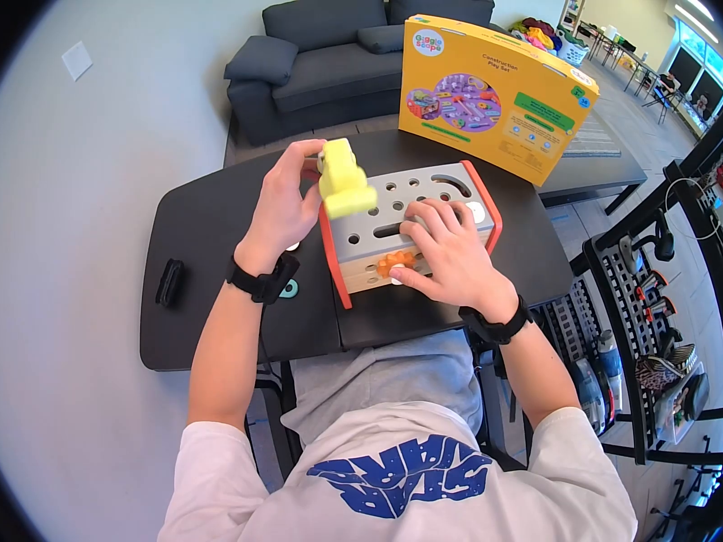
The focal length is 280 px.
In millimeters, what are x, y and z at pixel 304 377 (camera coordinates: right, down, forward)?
(-116, 212, 520)

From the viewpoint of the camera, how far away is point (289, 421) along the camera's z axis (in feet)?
1.544

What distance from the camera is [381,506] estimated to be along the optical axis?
0.661 ft

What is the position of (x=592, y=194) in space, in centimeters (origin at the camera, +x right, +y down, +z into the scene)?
(126.4, -43.4, 108.9)

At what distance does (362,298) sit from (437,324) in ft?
0.492

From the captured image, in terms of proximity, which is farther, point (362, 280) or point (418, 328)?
point (418, 328)

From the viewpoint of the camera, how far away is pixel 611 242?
2.165 ft

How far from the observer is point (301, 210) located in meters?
0.291

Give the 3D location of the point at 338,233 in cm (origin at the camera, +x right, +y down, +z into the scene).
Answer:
(-3.0, -4.9, 35.7)

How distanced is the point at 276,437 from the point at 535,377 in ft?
1.894

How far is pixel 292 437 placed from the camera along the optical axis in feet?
1.835

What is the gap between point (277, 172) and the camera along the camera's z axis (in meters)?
0.272

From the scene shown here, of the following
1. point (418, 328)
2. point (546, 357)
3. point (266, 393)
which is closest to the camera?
point (546, 357)

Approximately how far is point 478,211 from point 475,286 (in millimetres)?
111

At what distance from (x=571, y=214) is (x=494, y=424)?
140.1 cm

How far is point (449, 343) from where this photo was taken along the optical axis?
1.657 feet

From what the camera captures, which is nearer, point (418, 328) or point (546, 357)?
point (546, 357)

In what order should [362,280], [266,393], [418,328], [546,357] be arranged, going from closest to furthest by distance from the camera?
[546,357]
[362,280]
[418,328]
[266,393]

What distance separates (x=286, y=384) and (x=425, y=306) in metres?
0.379

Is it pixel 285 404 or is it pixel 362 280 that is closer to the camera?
pixel 362 280

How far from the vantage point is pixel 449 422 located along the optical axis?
0.377m

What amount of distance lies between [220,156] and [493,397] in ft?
5.802

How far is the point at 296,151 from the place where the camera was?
0.261 meters
